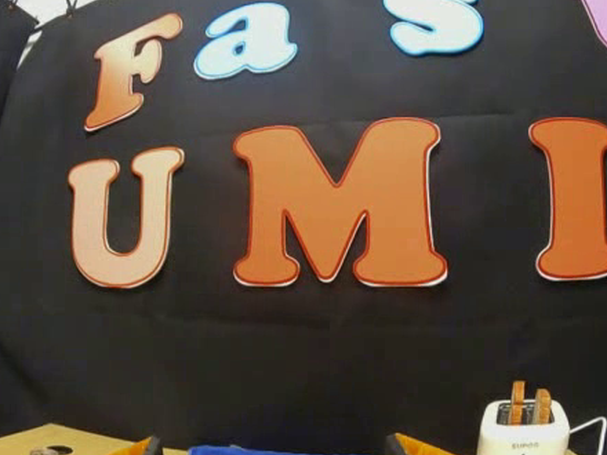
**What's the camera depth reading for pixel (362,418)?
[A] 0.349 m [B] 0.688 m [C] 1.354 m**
[B]

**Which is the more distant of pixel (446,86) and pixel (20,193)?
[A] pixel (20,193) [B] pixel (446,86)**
[A]

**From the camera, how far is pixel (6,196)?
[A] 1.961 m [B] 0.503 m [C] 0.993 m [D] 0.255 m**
[C]

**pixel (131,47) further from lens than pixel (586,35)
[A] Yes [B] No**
[A]

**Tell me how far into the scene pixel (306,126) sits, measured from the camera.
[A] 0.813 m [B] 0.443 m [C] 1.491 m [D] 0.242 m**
[A]

